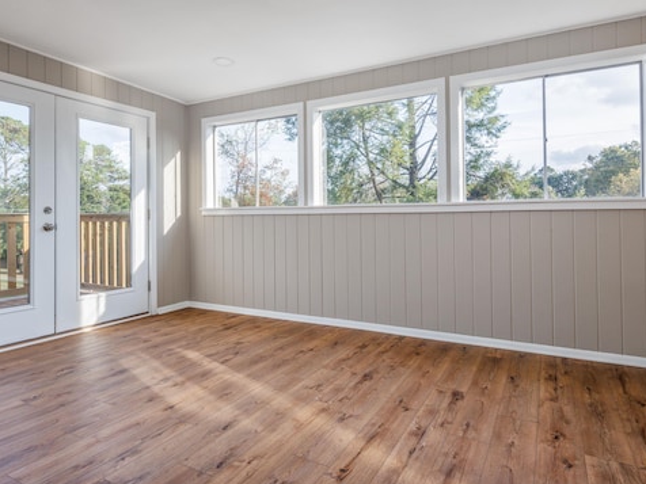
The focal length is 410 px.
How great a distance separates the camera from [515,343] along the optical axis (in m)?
3.30

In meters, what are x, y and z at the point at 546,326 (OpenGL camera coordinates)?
(1.73, -0.65, -3.19)

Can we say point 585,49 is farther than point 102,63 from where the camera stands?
No

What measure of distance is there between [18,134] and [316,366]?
3.07 metres

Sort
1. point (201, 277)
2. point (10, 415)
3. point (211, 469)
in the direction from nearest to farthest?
point (211, 469) → point (10, 415) → point (201, 277)

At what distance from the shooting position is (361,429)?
2.03 meters

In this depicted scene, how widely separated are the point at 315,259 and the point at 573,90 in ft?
8.61

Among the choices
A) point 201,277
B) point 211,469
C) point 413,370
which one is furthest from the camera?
point 201,277

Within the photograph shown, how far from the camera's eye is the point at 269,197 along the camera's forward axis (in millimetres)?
4504

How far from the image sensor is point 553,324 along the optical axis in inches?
125

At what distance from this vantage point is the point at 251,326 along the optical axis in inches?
161

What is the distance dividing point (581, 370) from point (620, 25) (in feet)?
8.18

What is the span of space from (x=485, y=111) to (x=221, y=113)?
290cm

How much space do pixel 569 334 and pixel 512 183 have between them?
4.06 ft

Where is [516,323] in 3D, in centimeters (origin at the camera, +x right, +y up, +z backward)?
(155, -65, -329)

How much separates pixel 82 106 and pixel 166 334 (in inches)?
89.9

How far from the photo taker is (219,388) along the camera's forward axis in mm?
2509

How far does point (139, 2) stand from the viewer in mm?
2619

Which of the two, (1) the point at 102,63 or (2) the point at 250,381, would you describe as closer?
(2) the point at 250,381

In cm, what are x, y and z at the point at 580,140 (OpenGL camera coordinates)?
(195, 78, -311)

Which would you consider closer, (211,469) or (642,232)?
(211,469)

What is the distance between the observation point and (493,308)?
3.37 m

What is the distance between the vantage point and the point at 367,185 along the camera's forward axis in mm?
3962
